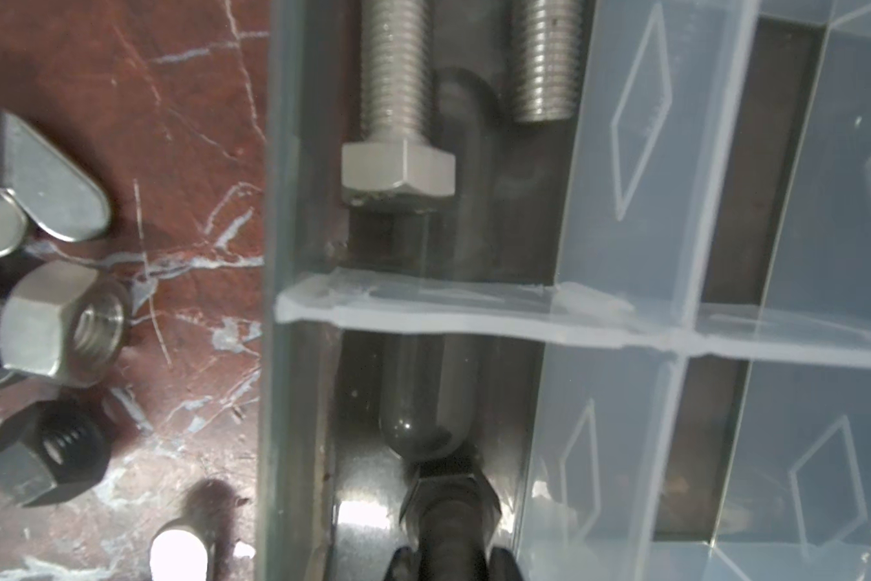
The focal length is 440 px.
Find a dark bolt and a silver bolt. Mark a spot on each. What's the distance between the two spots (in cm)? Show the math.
Dark bolt: at (46, 456), depth ≈ 9.9 cm
Silver bolt: at (547, 44), depth ≈ 9.8 cm
Offset in the image plane ≈ 14.2 cm
Depth offset = 9.9 − 9.8 = 0.1 cm
Total distance = √(offset in the image plane² + depth offset²) = √(14.2² + 0.1²) = 14.2 cm
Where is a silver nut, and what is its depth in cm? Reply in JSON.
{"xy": [64, 319], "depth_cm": 9.1}
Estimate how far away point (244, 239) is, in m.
0.113
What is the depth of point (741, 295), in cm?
13.1
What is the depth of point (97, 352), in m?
0.102
